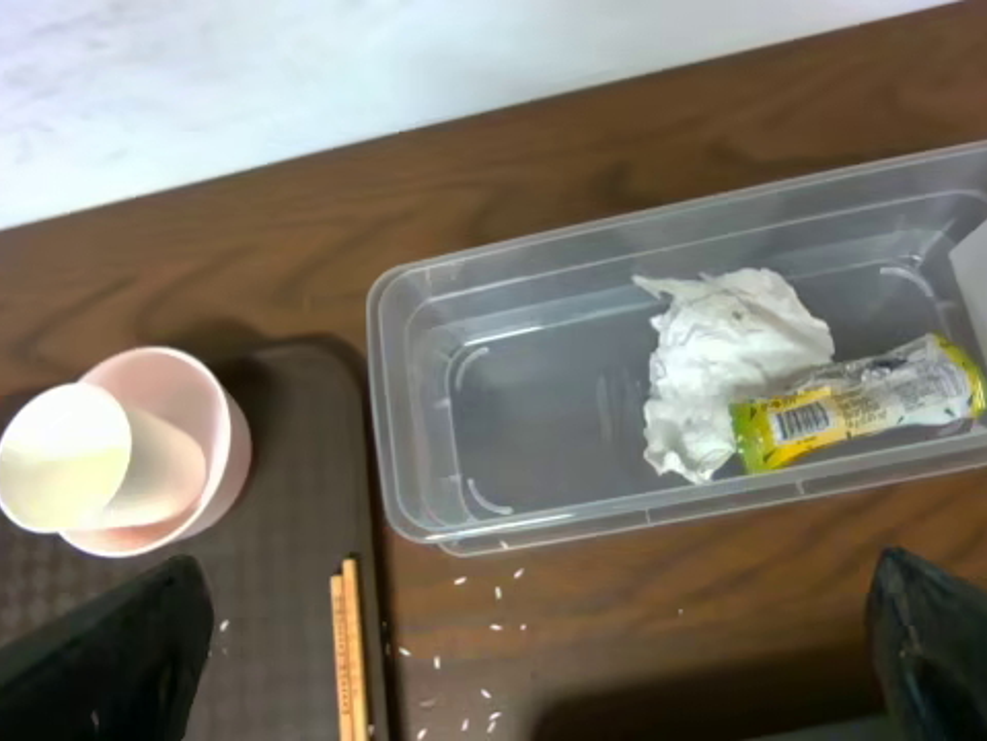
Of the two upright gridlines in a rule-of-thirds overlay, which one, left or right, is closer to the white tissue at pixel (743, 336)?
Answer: right
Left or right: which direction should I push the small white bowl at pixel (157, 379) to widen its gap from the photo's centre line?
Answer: left
